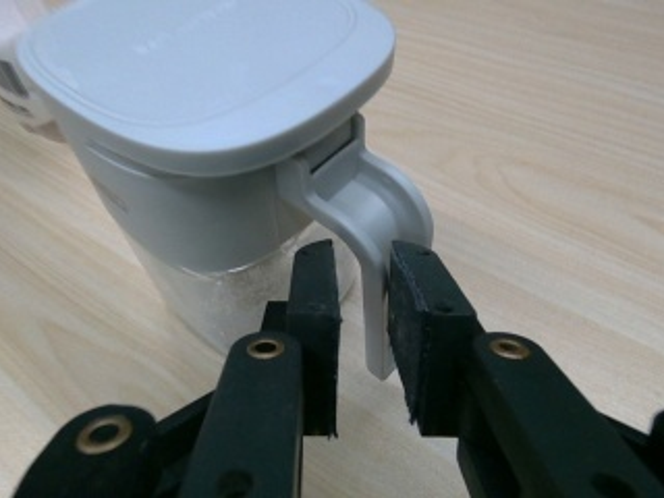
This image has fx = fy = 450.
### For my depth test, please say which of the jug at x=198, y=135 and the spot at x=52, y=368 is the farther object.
the spot at x=52, y=368

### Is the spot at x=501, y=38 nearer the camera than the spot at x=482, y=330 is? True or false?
false

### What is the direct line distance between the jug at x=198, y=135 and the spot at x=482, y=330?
about 6.4 centimetres

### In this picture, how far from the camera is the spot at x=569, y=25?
about 33.2 centimetres

